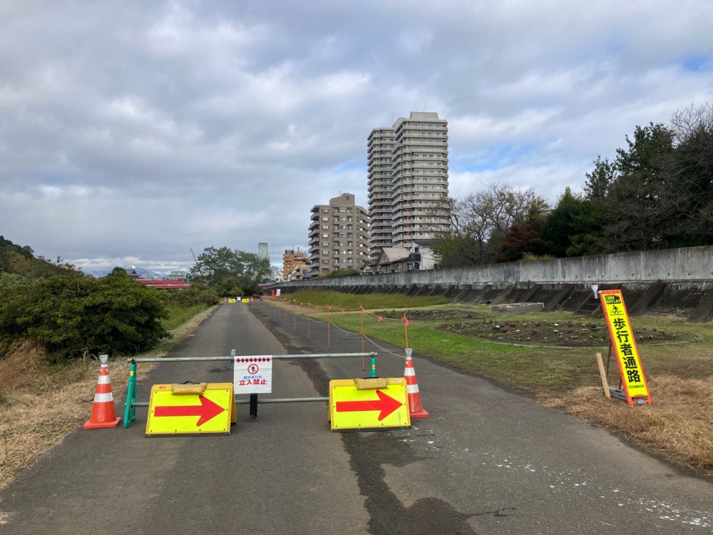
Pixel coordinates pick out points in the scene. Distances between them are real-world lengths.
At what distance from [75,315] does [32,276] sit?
6.18 m

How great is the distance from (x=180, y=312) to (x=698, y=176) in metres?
30.9

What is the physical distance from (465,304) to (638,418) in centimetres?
2988

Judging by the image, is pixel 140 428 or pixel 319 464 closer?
pixel 319 464

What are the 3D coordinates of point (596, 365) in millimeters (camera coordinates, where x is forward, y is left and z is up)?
(9633, -4620, -1888)

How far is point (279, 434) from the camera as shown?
19.9 feet

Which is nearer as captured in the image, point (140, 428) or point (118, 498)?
point (118, 498)

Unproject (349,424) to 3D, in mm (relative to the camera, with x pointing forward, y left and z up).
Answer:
(6117, 83, -1923)

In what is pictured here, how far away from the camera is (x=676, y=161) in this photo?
24812mm

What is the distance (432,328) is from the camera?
19.2m

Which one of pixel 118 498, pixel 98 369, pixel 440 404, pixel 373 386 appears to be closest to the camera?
pixel 118 498

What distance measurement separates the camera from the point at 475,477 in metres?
4.52

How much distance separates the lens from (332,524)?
145 inches

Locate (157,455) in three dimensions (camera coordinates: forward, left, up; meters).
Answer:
(5.36, 2.13, -2.01)

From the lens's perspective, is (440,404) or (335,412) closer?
(335,412)

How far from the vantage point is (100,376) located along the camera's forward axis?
6.45 metres

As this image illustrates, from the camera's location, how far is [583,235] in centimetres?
3462

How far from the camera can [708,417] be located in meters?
5.76

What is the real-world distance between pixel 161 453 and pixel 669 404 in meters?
6.29

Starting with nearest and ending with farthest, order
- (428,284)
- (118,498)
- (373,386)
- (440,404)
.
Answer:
(118,498)
(373,386)
(440,404)
(428,284)

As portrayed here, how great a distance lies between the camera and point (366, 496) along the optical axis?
4.16 m

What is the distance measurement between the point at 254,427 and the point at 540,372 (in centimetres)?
563

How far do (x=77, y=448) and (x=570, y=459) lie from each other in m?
5.27
